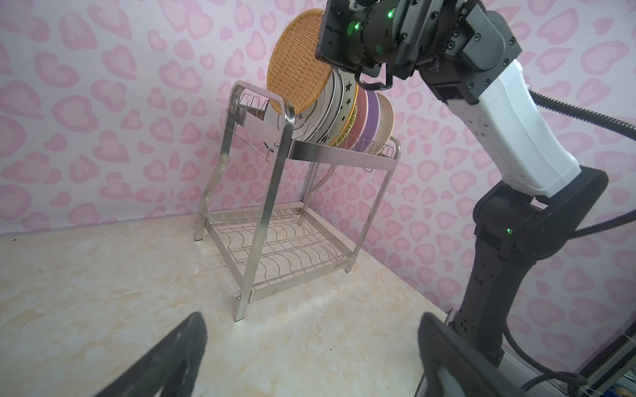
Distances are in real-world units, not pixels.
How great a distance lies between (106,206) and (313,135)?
22.61 inches

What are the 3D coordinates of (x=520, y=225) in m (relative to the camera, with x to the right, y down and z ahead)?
(0.291, 0.035, 0.306)

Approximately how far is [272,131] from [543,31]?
76.9 cm

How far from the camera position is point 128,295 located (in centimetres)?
42.5

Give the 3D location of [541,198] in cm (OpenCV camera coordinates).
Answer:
(31.1, 0.0, 29.9)

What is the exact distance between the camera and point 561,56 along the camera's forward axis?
563mm

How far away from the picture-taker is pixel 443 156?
0.75m

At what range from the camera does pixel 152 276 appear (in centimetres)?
47.6

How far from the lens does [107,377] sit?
1.035ft

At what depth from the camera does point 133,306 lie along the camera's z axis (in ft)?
1.35

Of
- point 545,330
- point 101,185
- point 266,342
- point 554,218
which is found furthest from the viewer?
point 545,330

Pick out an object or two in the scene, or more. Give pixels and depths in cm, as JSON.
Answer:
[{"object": "dish rack", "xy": [341, 153], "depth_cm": 42.9}]

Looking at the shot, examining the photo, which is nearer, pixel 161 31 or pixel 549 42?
pixel 161 31

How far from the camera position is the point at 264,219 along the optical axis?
0.38 metres

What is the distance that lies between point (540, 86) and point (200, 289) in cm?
97.8

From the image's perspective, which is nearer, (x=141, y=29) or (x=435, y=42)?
(x=435, y=42)

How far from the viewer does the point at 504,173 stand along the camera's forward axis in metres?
0.32

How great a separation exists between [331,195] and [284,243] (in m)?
0.40
